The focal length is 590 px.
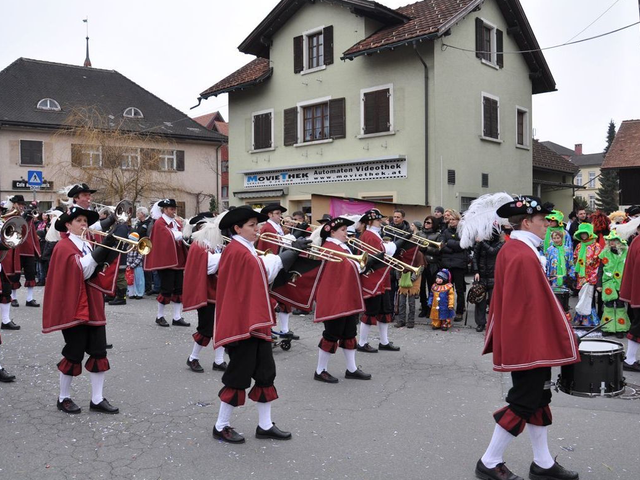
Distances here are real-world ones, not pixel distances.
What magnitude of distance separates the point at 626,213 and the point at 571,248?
5.04 ft

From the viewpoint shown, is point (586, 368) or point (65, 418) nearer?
point (586, 368)

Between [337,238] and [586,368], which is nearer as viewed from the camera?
[586,368]

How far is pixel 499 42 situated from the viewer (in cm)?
2088

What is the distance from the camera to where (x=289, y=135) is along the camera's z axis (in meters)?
22.0

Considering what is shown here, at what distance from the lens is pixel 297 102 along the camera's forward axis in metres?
21.6

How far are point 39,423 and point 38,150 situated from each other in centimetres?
3127

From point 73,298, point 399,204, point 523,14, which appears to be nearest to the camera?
point 73,298

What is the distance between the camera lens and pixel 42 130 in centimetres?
3308

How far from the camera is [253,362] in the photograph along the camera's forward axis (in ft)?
16.2

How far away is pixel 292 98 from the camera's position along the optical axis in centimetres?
2178

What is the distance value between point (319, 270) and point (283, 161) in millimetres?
15757

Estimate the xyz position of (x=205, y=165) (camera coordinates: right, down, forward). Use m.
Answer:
(-7.35, -4.76, 38.07)

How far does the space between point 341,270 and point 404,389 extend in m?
1.51

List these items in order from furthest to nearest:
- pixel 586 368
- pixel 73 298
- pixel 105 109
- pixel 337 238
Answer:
pixel 105 109
pixel 337 238
pixel 73 298
pixel 586 368

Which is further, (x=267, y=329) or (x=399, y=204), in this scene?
(x=399, y=204)

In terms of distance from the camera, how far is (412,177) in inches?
734

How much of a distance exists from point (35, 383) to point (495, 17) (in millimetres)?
19120

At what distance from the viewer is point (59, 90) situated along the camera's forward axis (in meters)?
36.2

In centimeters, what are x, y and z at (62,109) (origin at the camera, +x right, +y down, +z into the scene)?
(-1522, -770, 3517)

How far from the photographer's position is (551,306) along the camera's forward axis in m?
4.13

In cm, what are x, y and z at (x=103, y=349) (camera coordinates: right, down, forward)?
(-207, 104, 568)

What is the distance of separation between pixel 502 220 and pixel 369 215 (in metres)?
3.14
